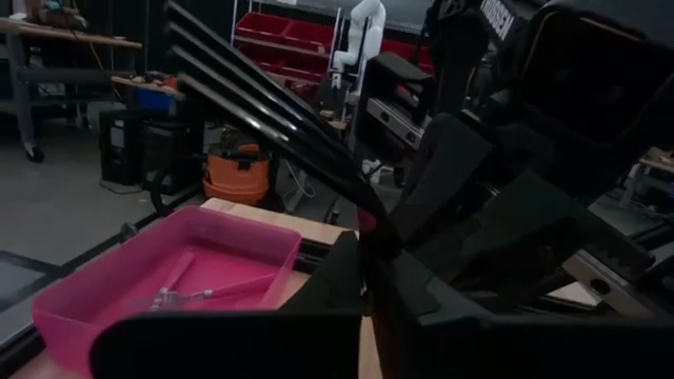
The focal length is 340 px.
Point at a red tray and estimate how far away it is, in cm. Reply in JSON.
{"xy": [260, 26], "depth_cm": 358.8}
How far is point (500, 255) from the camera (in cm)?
12.6
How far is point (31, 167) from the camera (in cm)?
252.1
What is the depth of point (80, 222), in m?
2.00
